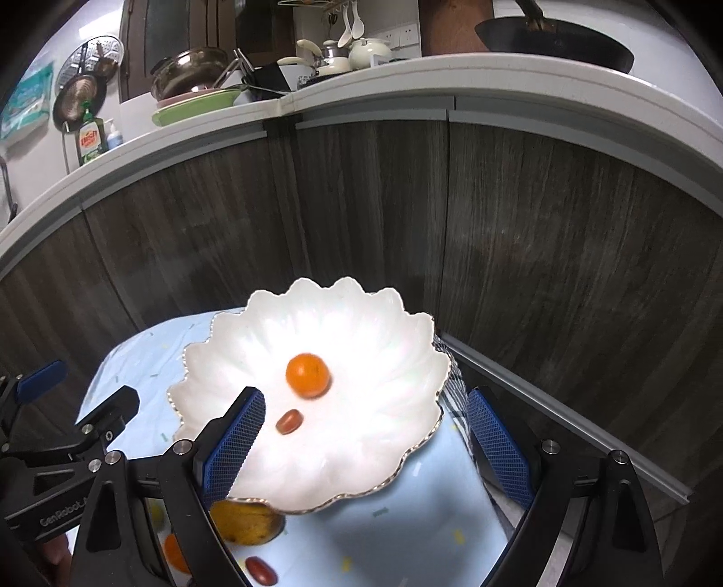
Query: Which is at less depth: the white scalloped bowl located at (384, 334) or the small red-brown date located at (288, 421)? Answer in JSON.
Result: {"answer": "small red-brown date"}
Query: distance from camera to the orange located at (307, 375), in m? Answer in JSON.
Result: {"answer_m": 0.285}
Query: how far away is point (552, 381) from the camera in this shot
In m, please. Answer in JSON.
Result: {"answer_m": 0.302}
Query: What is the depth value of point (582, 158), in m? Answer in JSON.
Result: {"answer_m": 0.164}
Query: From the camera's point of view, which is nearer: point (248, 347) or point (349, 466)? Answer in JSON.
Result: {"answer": "point (349, 466)"}
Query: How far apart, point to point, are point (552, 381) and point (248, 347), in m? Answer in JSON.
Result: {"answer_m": 0.404}
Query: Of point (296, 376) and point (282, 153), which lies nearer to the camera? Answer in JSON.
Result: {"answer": "point (296, 376)"}
